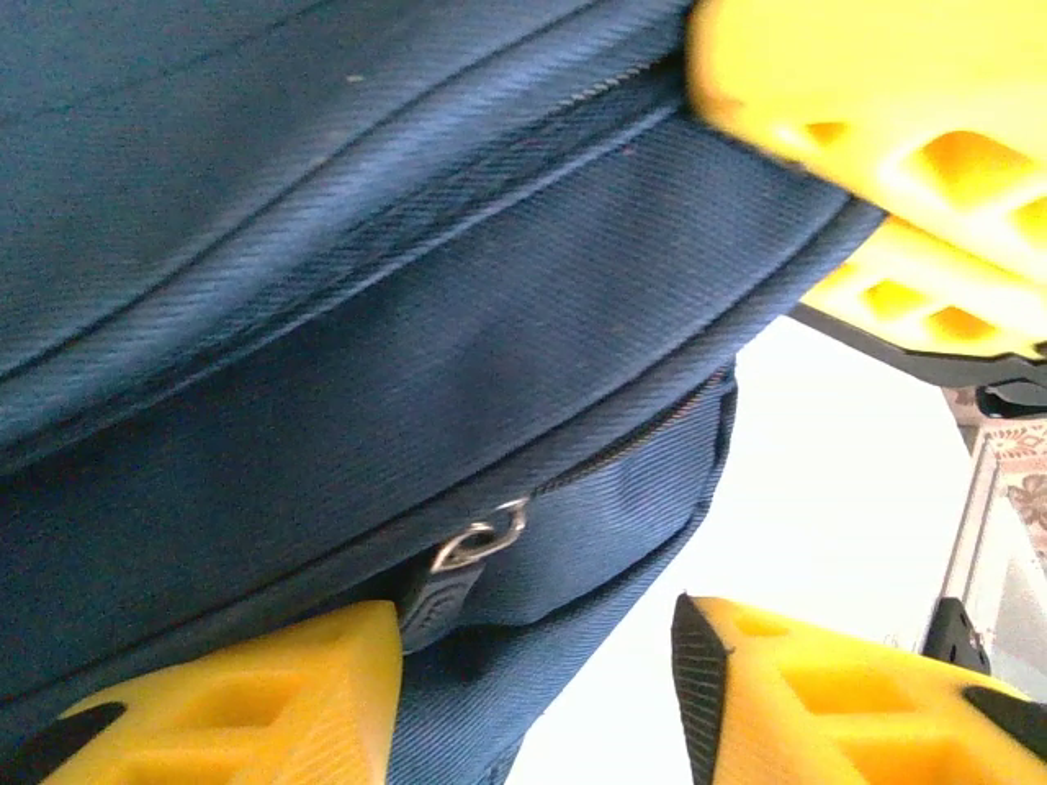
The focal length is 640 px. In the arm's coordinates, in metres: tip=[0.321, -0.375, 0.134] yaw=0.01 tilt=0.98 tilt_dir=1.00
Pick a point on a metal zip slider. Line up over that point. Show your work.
Metal zip slider: pixel (431, 609)
Where the gripper would land: (517, 625)
Gap right in the picture: about -0.016 m
Gap up in the picture: about 0.002 m
Picture right, in the arm's axes = (cos(yaw), sin(yaw)) = (cos(0.01), sin(0.01)) = (1.000, 0.010)
Picture up, in the arm's axes = (-sin(yaw), cos(yaw)) = (-0.010, 1.000)
Move = gap right * picture right + gap up * picture up = -0.016 * (1.000, 0.010) + 0.002 * (-0.010, 1.000) = (-0.016, 0.002) m
New position = tip + move = (0.321, -0.375) + (-0.016, 0.002) = (0.305, -0.373) m
Distance to move = sqrt((-0.016)^2 + 0.002^2) = 0.016 m
Lined up to begin with (within 0.02 m)? 0.016 < 0.02, so yes
